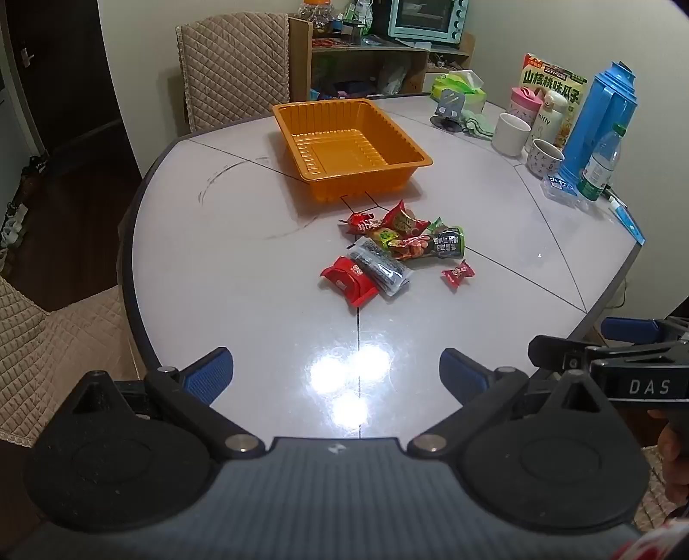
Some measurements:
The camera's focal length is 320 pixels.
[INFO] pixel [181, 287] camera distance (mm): 387
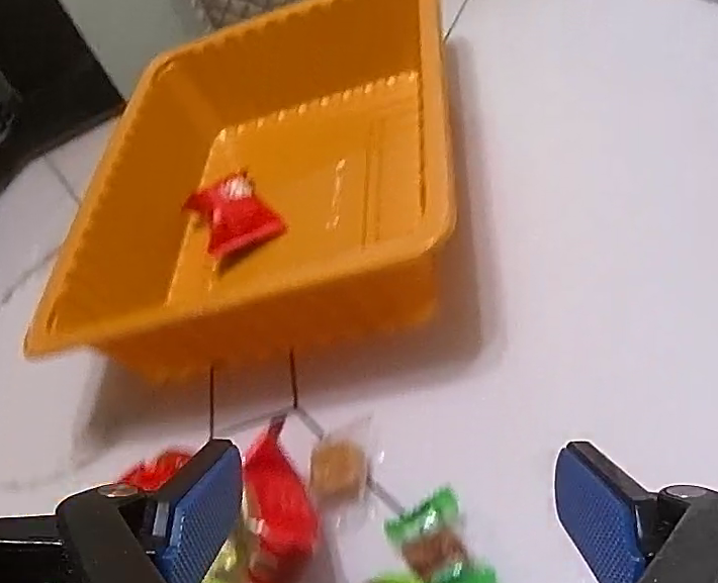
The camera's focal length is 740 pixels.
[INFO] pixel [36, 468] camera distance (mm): 384
